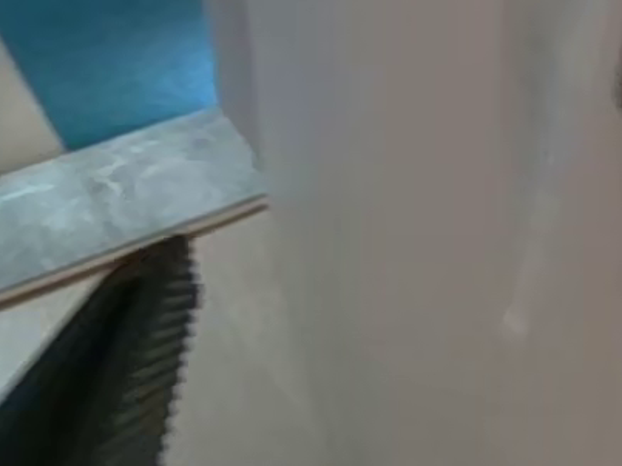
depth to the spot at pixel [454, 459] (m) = 0.570
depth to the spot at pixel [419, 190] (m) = 0.531
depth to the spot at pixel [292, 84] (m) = 0.950
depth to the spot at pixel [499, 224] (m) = 0.411
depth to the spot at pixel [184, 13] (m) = 1.810
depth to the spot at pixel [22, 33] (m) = 1.791
